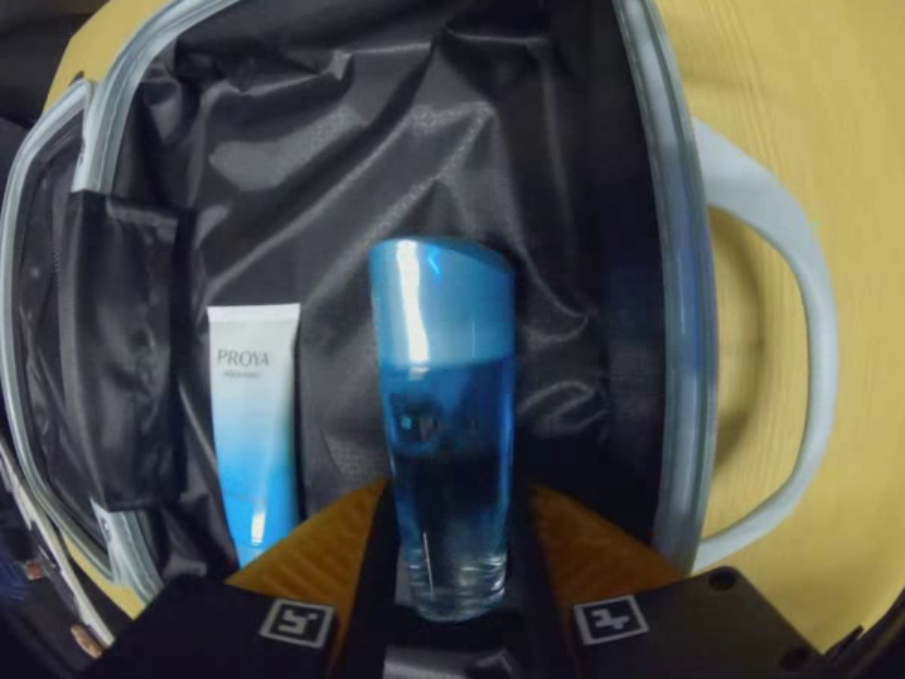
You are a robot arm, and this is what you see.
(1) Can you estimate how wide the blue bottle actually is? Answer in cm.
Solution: 3.4 cm
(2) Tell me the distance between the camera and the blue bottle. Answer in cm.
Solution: 12.1 cm
